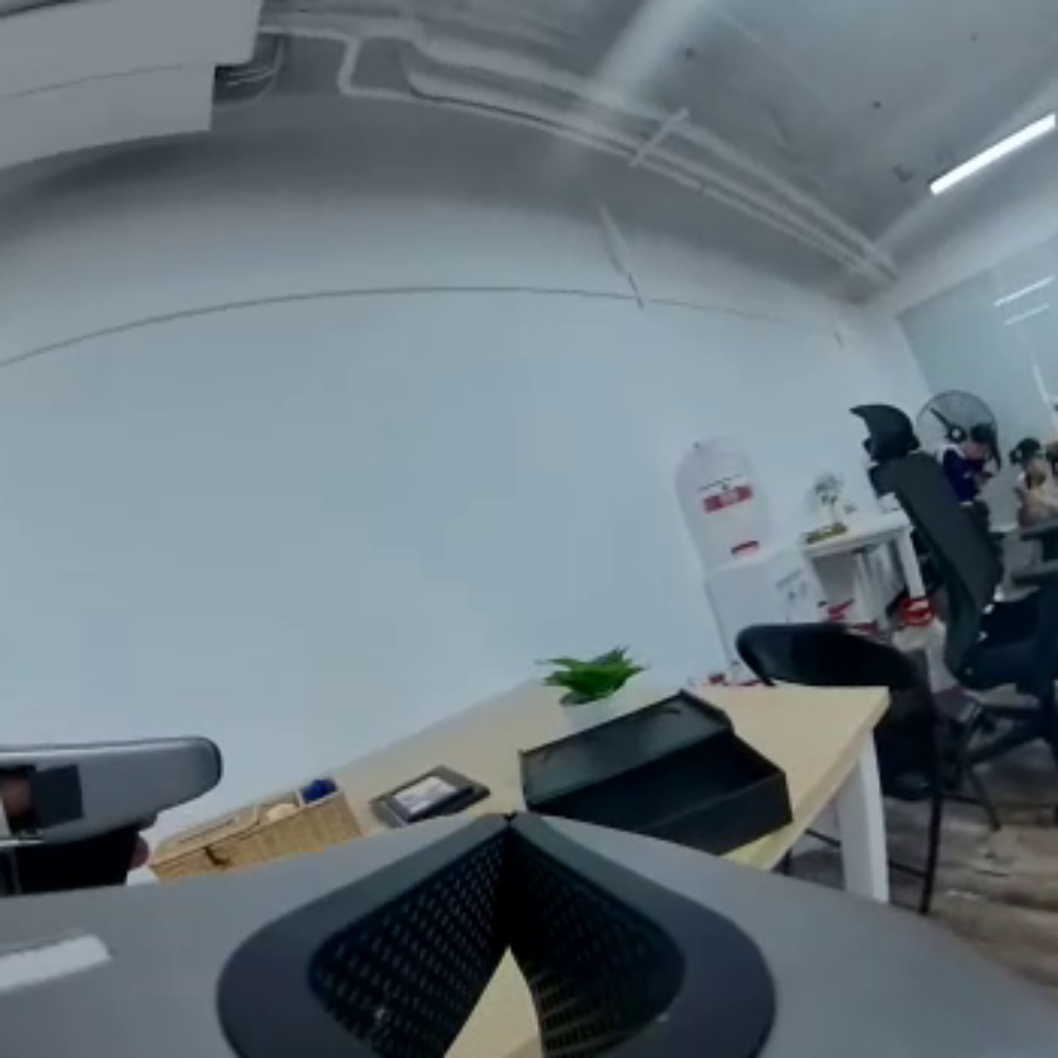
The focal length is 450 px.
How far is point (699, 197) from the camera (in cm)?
250.0
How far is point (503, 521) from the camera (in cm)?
141.3
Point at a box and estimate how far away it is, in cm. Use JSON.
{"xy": [663, 778], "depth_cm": 46.5}
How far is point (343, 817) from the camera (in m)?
0.623
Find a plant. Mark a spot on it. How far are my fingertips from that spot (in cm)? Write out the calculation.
Where the fingertips would meet: pixel (492, 812), depth ≈ 10.7 cm
Plant: pixel (593, 675), depth ≈ 64.6 cm
Ahead = object depth - fingertip depth = 64.6 - 10.7 = 53.9 cm
Right of the fingertips ≈ 11.2 cm
Down from the fingertips ≈ 5.9 cm
Distance = √(ahead² + right² + down²) = √(53.9² + 11.2² + 5.9²) = 55.4 cm
